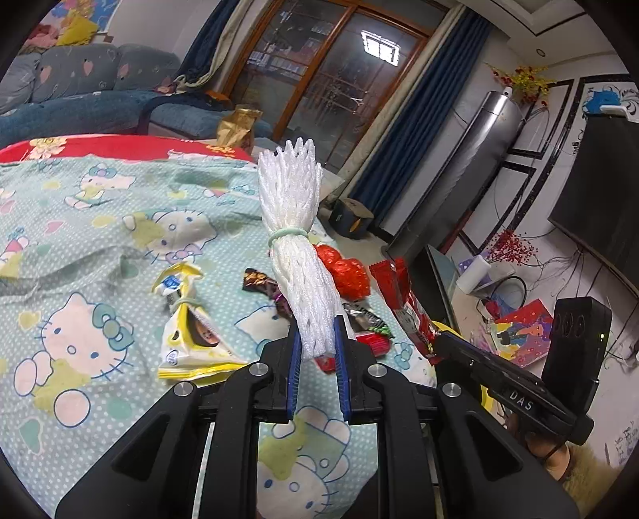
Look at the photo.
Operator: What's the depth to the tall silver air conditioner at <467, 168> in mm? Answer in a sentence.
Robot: It's roughly 1519 mm from the lens.
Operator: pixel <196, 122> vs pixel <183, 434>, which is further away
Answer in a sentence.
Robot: It's pixel <196, 122>.
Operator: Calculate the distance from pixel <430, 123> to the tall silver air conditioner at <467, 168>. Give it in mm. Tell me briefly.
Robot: Around 539 mm, point to point.
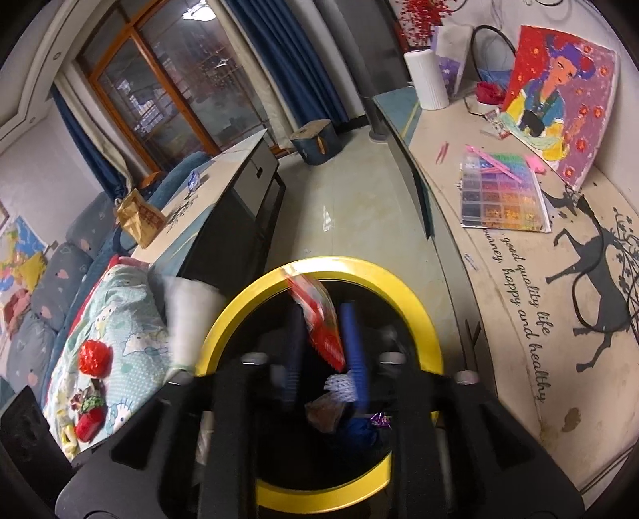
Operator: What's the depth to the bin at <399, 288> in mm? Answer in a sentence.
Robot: It's roughly 212 mm from the lens.
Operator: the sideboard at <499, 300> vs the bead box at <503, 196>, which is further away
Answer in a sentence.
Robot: It's the bead box.
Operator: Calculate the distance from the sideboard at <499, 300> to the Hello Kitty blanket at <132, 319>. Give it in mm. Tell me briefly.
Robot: Around 545 mm, point to point.
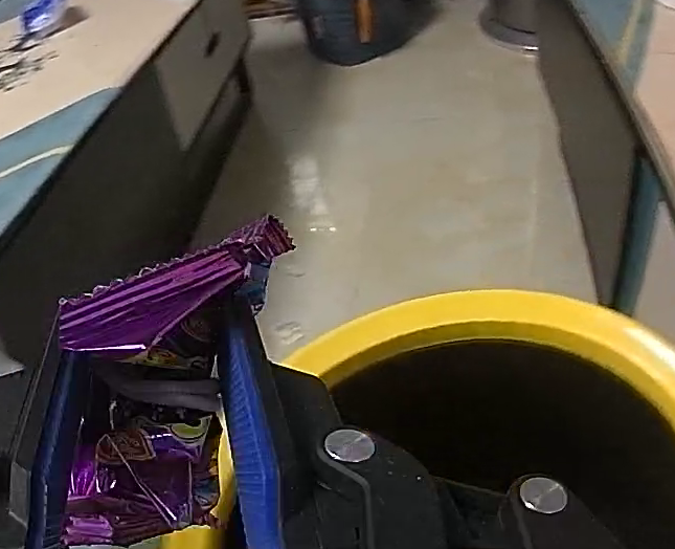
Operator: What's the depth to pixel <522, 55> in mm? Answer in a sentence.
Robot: It's roughly 1631 mm from the lens.
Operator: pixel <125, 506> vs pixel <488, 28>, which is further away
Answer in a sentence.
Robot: It's pixel <488, 28>.
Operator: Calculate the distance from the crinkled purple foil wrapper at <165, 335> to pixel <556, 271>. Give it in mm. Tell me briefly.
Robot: Around 1047 mm, point to point.
